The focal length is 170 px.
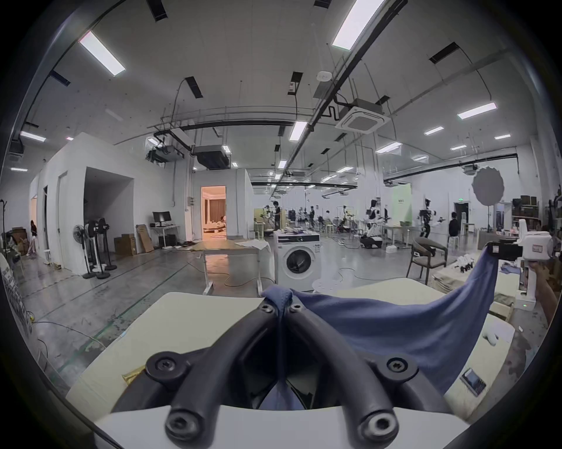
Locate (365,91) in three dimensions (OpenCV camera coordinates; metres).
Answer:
(2.858, -4.590, 3.964)

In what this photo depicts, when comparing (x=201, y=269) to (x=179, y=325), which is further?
(x=201, y=269)

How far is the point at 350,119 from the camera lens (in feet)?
10.327

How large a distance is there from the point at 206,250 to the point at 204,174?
5.875 m

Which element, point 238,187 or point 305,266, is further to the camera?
point 238,187

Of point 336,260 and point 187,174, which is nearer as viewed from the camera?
point 336,260

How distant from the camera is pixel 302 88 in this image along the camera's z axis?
4.347 metres

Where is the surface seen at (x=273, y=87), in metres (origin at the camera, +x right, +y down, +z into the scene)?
(-0.260, -4.607, 4.304)

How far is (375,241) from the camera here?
15.503 ft

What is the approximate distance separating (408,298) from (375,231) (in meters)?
5.023

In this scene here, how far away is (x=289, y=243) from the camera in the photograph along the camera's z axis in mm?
2207

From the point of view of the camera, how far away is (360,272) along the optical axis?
9.685 ft

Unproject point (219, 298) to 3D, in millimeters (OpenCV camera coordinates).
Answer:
(-424, 504, 1016)

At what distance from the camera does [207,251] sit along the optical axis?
1989 mm

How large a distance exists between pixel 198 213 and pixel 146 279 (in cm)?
474.3

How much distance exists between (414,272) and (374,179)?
5.557 metres

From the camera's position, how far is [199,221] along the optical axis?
6709 mm

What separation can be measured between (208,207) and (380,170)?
8.316 meters

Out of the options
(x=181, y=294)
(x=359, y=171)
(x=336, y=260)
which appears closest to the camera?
(x=181, y=294)

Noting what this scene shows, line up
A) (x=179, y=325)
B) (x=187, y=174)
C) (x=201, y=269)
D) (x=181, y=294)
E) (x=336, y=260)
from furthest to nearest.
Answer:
(x=187, y=174)
(x=336, y=260)
(x=201, y=269)
(x=181, y=294)
(x=179, y=325)

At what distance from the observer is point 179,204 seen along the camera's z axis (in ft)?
19.192

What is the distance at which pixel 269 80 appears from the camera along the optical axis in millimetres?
3961

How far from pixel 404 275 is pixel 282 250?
2402 millimetres
